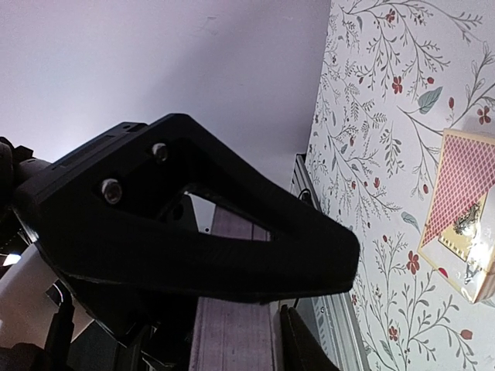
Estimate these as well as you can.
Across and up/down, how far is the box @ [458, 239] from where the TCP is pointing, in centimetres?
12.4 centimetres to the right and 0.6 centimetres up
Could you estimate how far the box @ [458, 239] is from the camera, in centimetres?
Roughly 12.1 centimetres
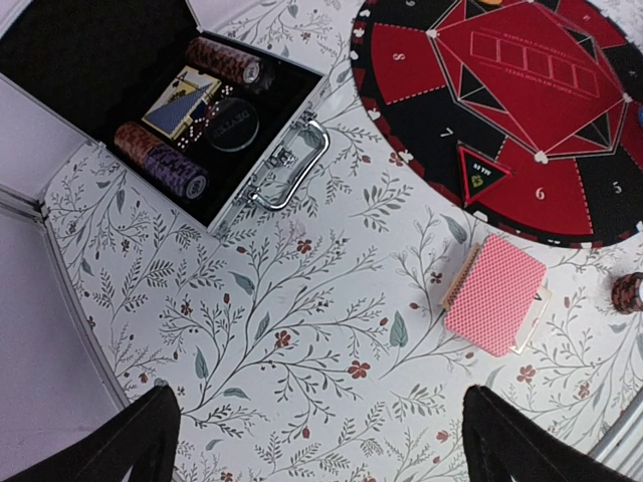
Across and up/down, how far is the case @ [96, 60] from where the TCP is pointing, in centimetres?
24.0 centimetres to the left and 13.6 centimetres up
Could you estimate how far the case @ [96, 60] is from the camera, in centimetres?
Roughly 28.2 centimetres
